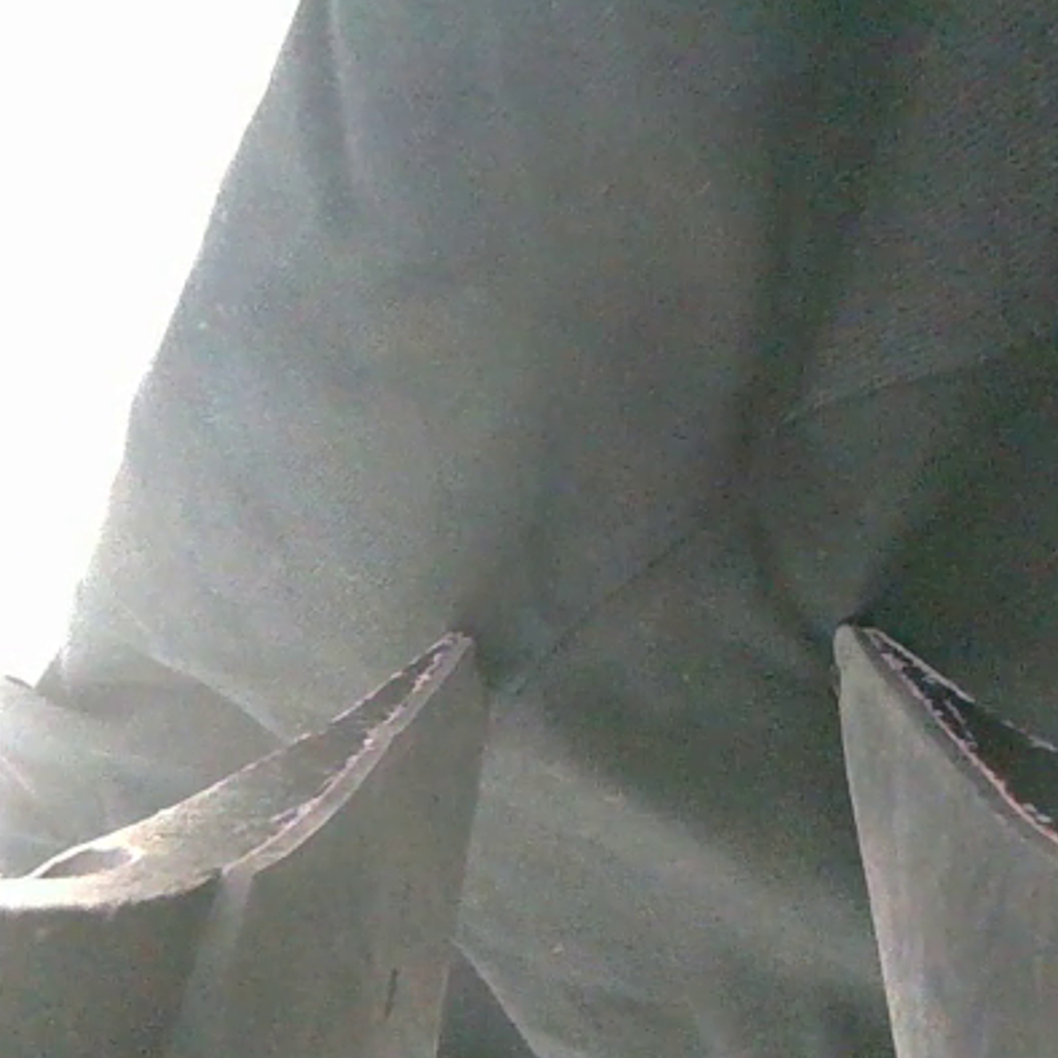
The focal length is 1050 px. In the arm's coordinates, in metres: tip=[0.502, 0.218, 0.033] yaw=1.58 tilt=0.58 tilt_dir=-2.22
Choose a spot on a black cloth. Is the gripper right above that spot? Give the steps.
Black cloth: pixel (724, 266)
Going straight down, the gripper lands at: (660, 651)
Offset right in the image ≈ 0.009 m
Offset up in the image ≈ 0.057 m
Image right, in the arm's axes = (cos(yaw), sin(yaw)) = (cos(1.58), sin(1.58)) = (-0.009, 1.000)
Image up, in the arm's axes = (-sin(yaw), cos(yaw)) = (-1.000, -0.009)
Move = offset right × image right + offset up × image up = 0.009 × (-0.009, 1.000) + 0.057 × (-1.000, -0.009) = (-0.057, 0.008) m
New position = tip + move = (0.502, 0.218) + (-0.057, 0.008) = (0.445, 0.226) m
Distance to move = √((-0.057)² + 0.008²) = 0.058 m
Lined up (within 0.02 m)? 0.058 ≥ 0.02, so no
